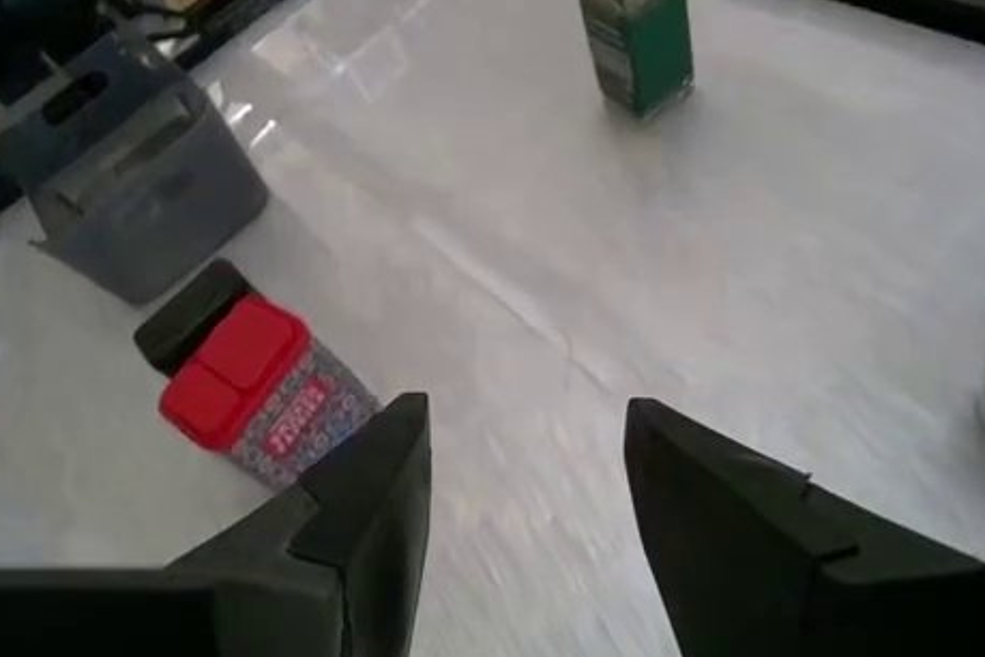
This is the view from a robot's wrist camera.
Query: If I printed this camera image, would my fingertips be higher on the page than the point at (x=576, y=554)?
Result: yes
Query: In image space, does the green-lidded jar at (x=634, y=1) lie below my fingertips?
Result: no
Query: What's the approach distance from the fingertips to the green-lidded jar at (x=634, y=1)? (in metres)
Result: 0.305
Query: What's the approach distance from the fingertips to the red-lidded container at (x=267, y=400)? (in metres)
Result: 0.166
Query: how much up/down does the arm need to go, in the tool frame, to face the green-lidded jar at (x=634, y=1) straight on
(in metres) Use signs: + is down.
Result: -0.077
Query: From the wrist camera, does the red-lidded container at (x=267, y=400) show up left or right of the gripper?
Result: left
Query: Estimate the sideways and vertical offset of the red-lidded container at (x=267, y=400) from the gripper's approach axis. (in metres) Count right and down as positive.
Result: [-0.096, 0.086]
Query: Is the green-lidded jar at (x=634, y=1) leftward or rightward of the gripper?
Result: right
